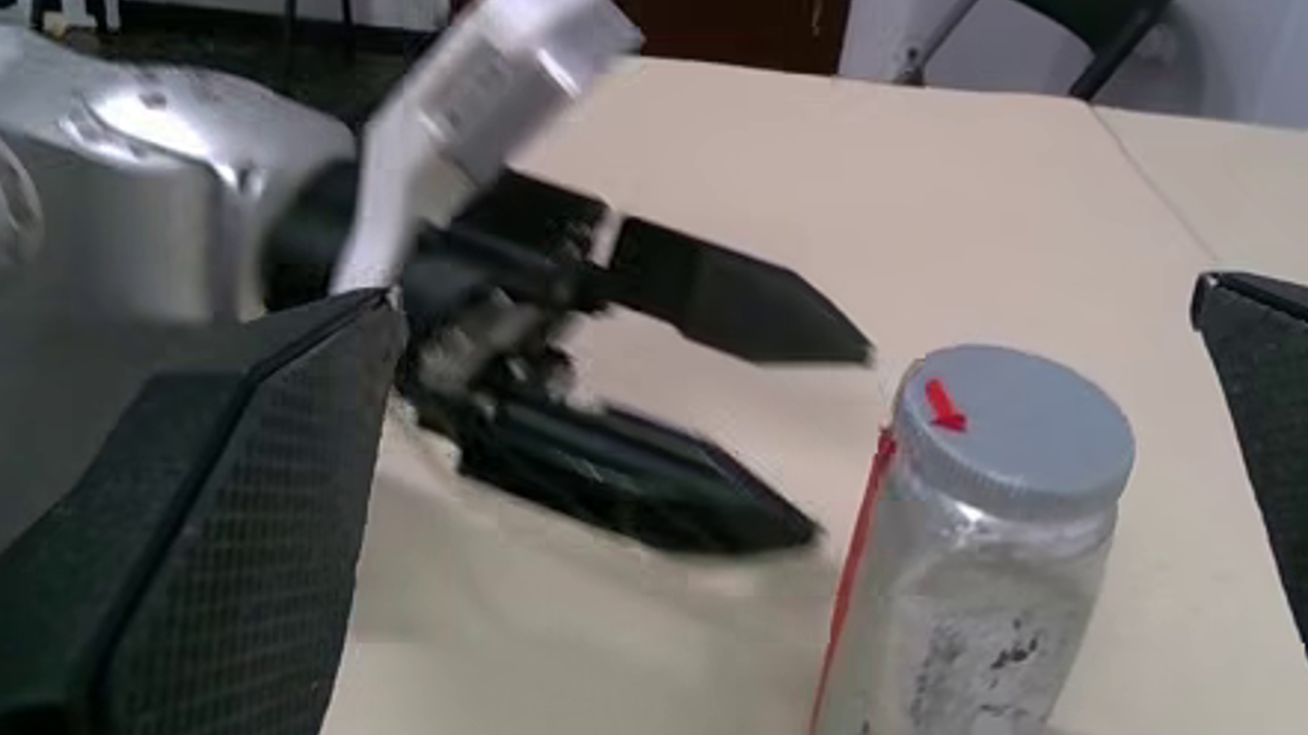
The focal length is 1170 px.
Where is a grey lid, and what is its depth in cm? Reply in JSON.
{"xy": [1042, 446], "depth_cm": 23.7}
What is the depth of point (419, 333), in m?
0.24
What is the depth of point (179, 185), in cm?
24.1
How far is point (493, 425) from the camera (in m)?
0.25
